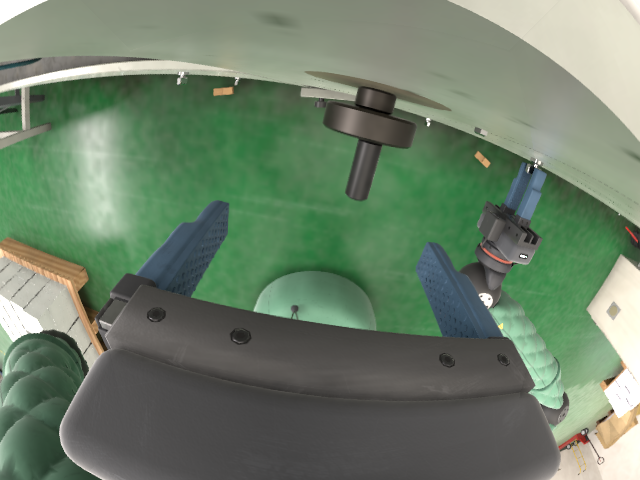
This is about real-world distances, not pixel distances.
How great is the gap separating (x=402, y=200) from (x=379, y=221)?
0.115 metres

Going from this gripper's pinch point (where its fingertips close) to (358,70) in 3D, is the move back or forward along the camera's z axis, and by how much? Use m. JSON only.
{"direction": "back", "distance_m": 0.071}

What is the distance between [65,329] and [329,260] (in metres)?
1.510

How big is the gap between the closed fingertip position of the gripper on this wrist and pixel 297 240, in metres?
0.906

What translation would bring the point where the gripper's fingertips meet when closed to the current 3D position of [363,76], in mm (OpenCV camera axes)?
(13, -64, -55)

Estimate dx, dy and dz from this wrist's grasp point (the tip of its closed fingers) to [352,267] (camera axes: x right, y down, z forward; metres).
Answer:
(0.125, 0.111, 0.958)

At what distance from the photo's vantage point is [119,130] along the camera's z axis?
0.830 m

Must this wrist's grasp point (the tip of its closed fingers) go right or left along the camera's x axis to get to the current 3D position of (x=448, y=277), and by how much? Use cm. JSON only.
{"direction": "right", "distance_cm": 5.6}

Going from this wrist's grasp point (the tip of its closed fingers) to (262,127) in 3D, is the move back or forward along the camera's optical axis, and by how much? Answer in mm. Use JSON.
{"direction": "forward", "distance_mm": 695}

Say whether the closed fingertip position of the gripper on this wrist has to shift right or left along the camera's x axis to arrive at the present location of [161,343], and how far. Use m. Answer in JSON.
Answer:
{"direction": "left", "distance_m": 0.038}

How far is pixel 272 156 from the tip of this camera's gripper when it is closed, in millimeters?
810

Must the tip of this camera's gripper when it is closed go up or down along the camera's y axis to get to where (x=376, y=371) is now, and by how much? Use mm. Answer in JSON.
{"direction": "down", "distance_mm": 30}

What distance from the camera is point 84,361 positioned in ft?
0.927

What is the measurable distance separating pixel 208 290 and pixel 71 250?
884mm

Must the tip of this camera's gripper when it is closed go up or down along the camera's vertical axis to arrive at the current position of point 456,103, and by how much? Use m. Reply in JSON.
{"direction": "up", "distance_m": 0.051}

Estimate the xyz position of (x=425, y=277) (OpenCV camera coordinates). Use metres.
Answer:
(0.057, 0.020, 0.145)

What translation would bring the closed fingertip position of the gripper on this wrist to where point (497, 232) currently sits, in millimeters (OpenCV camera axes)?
(252, -9, 198)

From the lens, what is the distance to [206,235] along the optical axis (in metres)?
0.114

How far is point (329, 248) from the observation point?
1.069 meters

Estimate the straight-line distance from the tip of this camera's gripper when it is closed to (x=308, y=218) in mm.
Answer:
860
